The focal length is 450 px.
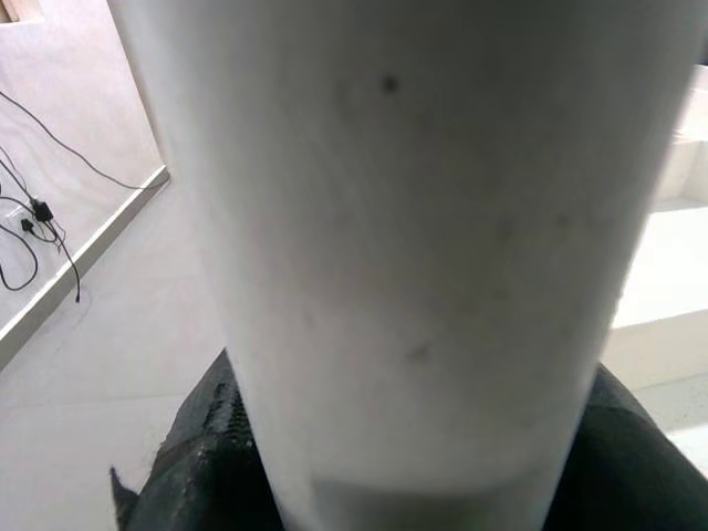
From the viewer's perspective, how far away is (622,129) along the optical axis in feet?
0.15

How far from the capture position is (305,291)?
0.05 meters

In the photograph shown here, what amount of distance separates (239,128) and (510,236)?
3.1 cm

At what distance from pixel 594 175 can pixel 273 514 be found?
5.9cm

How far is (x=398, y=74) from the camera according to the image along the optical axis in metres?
0.04

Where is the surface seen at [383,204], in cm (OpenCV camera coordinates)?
(0.3, -0.7, 4.7)

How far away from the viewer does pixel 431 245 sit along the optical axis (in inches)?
1.89

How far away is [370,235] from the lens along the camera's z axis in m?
0.05

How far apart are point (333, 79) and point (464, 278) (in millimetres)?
25

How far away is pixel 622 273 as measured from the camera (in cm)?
5.7

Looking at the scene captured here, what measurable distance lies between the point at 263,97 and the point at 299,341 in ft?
0.09

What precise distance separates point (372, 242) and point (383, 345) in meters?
0.01

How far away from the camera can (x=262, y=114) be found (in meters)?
0.04

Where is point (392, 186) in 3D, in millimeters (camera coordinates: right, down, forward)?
(3, -8, 46)

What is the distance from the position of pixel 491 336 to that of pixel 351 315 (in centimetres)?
1.7

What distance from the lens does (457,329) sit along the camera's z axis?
0.171ft

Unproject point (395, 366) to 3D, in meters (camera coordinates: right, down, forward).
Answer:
(0.005, 0.012, 0.055)

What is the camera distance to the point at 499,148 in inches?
1.75

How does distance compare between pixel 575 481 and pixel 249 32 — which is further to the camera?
pixel 575 481
